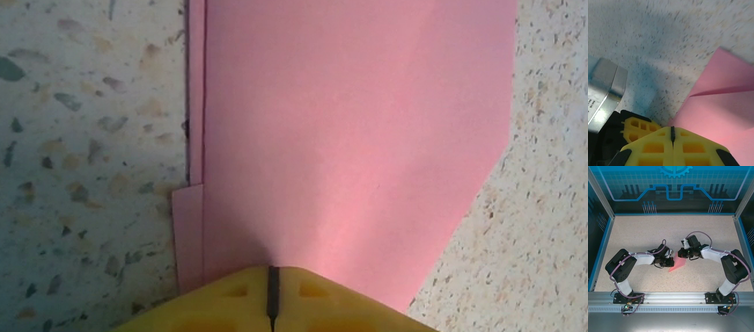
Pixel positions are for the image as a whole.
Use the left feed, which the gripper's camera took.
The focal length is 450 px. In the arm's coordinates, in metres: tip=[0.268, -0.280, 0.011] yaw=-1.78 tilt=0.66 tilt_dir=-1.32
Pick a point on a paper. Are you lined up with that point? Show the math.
Paper: pixel (360, 79)
Spot straight below the gripper: (266, 285)
Offset right in the picture ~ 0.025 m
Offset up in the picture ~ 0.042 m
Picture right, in the arm's axes = (cos(yaw), sin(yaw)) = (cos(-1.78), sin(-1.78)) = (-0.208, -0.978)
Picture up, in the arm's axes = (-sin(yaw), cos(yaw)) = (0.978, -0.208)
Move = offset right * picture right + offset up * picture up = 0.025 * (-0.208, -0.978) + 0.042 * (0.978, -0.208) = (0.036, -0.033) m
Target = tip + move = (0.268, -0.280) + (0.036, -0.033) = (0.304, -0.313) m
Distance to move = sqrt(0.036**2 + (-0.033)**2) = 0.049 m
Lined up (within 0.02 m)? 0.049 >= 0.02, so no
